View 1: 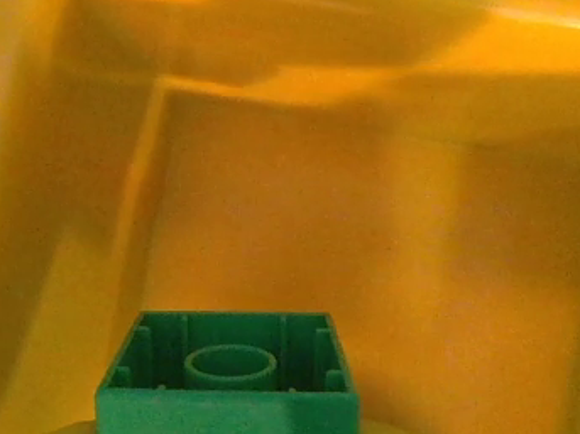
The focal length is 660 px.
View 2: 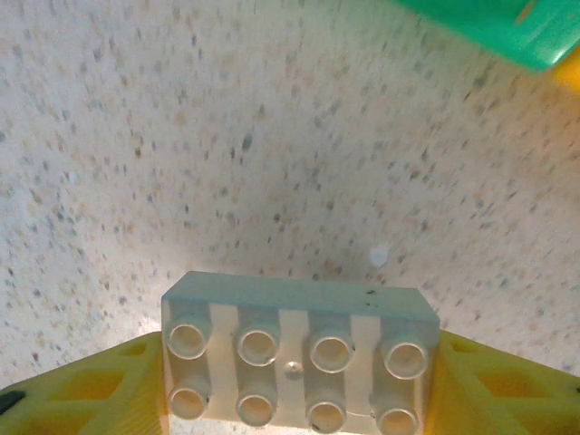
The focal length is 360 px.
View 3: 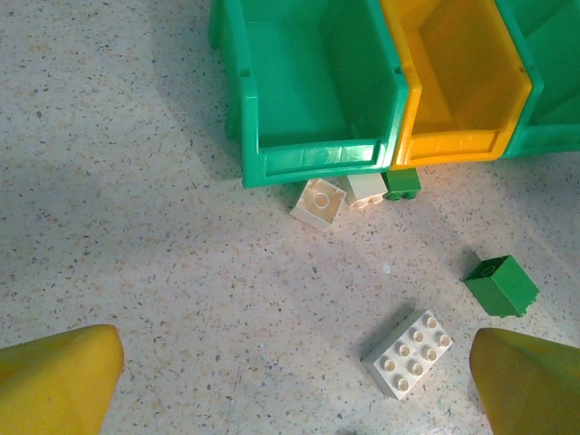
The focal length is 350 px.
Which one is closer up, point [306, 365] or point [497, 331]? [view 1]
point [306, 365]
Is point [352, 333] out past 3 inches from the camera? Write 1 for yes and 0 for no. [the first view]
1
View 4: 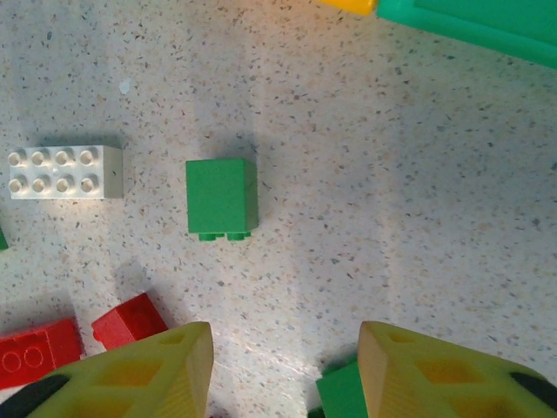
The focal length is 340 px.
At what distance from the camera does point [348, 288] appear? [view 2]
~3.7 inches
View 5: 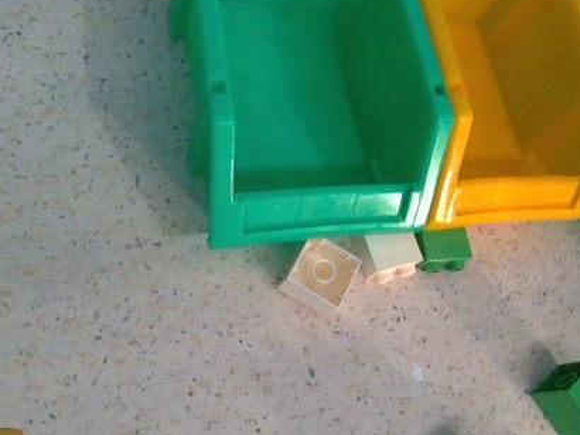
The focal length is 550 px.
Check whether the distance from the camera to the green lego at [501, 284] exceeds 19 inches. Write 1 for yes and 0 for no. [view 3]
0
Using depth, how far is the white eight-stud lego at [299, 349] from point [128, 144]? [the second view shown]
~3.9 inches
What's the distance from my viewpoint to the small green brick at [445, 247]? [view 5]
~12.7 inches
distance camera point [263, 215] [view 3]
~11.0 inches
